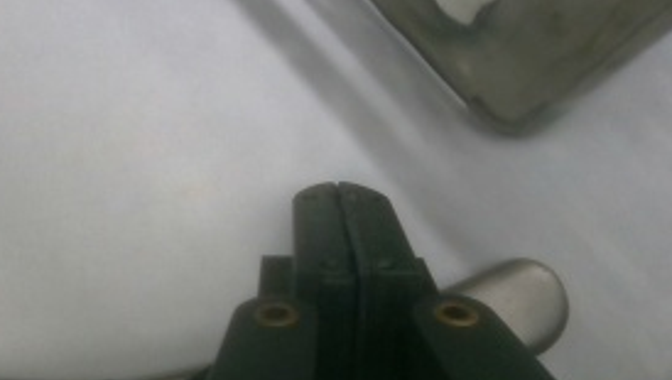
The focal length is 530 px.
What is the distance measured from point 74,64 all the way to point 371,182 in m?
0.073

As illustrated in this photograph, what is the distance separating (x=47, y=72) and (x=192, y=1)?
37 mm

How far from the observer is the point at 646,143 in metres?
0.122

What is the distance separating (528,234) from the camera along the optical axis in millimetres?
116

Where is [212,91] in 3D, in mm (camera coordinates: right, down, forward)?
(-28, -22, 118)

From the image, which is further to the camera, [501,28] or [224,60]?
[224,60]

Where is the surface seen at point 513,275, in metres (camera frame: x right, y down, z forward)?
(0.035, 0.017, 0.110)

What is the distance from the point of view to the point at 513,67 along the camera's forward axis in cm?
9.6

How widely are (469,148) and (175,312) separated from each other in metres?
0.072

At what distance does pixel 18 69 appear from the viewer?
0.383 feet

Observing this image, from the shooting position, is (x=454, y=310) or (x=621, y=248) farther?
(x=621, y=248)

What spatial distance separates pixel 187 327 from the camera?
107 millimetres

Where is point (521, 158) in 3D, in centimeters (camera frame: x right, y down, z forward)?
(4.0, -0.7, 11.9)

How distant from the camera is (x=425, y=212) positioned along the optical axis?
116 millimetres

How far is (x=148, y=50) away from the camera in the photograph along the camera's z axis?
0.120m

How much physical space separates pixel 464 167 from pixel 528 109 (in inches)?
0.73

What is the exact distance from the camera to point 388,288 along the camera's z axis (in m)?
0.076

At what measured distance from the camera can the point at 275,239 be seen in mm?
112

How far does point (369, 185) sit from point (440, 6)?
3.8cm

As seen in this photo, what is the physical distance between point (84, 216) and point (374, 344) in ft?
0.230

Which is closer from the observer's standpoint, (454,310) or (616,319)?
(454,310)
